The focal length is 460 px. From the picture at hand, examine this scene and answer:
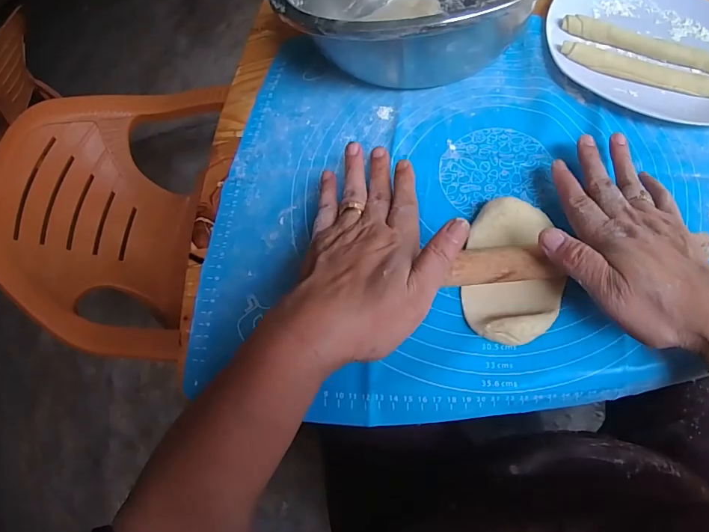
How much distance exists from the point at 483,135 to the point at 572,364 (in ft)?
0.664

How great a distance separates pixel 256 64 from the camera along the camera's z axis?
478mm

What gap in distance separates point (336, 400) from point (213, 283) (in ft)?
0.479

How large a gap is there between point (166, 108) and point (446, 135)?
2.361 ft

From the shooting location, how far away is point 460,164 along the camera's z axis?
0.359 m

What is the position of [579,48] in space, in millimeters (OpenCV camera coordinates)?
(194, -203, 351)

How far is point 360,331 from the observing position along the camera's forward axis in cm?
25.9

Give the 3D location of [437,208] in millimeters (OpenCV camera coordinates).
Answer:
(64, -44, 352)

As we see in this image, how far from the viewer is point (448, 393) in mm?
299

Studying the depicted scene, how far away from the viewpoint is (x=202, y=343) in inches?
14.18

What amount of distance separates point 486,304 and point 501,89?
20.7 centimetres

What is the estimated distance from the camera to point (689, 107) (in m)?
0.317

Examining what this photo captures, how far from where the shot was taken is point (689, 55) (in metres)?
0.325

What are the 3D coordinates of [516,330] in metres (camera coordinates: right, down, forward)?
(0.103, 0.042, 0.280)

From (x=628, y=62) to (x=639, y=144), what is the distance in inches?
3.38

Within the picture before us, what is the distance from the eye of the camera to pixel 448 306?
31.8 centimetres

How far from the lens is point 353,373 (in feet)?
1.039

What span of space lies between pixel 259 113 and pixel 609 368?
39.0 cm
